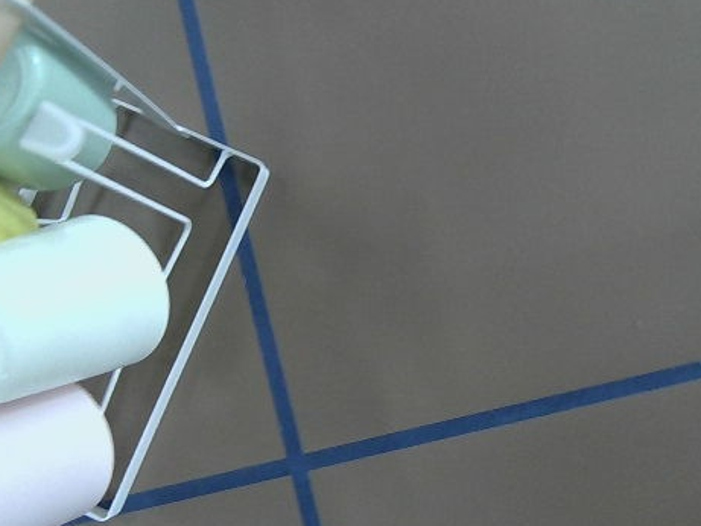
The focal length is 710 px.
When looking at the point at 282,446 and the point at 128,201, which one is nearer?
the point at 282,446

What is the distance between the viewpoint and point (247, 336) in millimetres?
416

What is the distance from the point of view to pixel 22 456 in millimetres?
286

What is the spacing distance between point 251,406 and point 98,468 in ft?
0.36

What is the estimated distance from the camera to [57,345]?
280 mm

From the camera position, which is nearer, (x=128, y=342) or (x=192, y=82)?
(x=128, y=342)

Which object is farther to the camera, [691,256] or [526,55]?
[526,55]

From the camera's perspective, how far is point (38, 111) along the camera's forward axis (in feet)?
0.97

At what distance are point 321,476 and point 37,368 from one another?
0.18 metres

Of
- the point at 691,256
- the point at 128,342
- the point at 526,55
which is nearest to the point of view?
the point at 128,342

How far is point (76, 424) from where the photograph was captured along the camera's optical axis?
313mm

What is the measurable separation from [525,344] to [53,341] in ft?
0.80

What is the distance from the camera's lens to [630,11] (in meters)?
0.41

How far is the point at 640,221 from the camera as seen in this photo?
395mm

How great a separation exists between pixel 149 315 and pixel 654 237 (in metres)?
0.27

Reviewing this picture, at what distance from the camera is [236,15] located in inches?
17.31

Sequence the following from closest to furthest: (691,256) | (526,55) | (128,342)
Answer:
(128,342)
(691,256)
(526,55)

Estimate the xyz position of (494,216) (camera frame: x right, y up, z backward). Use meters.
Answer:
(0.083, 0.027, -0.405)

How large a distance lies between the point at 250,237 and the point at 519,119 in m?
0.17

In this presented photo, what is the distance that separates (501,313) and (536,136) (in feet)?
0.34

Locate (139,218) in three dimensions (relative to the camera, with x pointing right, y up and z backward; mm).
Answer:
(-127, 27, -432)

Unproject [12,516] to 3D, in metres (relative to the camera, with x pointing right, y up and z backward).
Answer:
(-0.132, -0.099, -0.279)

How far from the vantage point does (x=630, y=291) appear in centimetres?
39.1
